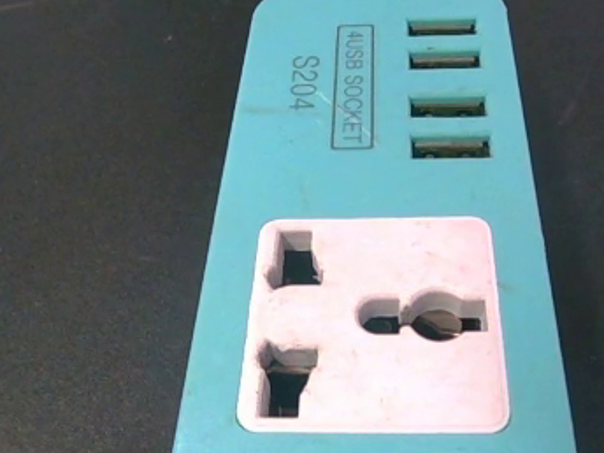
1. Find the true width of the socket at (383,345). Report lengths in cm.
Roughly 3.4 cm.
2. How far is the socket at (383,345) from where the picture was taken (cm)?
Looks like 9.2 cm.
